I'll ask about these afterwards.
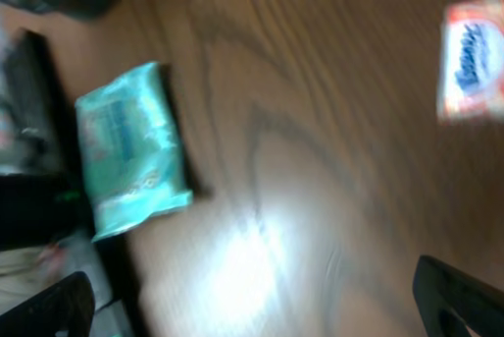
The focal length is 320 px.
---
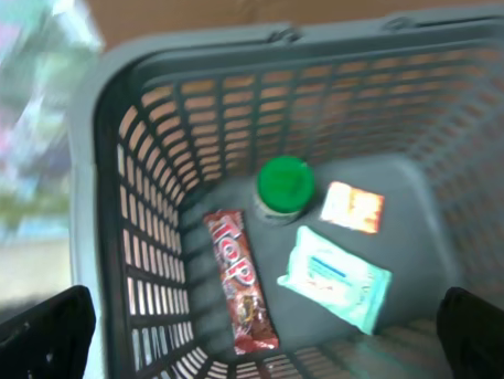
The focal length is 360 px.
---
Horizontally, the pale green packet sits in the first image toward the left.
